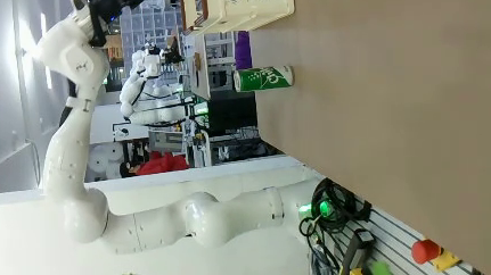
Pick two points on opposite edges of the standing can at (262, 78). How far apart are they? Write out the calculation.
True span ≈ 13.9 cm
Opposite edges: (234, 82), (292, 75)
Span in pixels = √((292 − 234)² + (82 − 75)²) = 58 px
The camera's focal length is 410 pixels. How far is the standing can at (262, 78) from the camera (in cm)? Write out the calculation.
Distance from the camera = focal length × true span ÷ span in pixels = 410 × 13.9 ÷ 58 = 98.3 cm
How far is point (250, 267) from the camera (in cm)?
223.5
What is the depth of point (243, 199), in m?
1.12
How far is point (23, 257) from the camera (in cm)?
193.8
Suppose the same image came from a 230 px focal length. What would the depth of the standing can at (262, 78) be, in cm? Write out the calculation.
Distance from the camera = focal length × true span ÷ span in pixels = 230 × 13.9 ÷ 58 = 55.1 cm
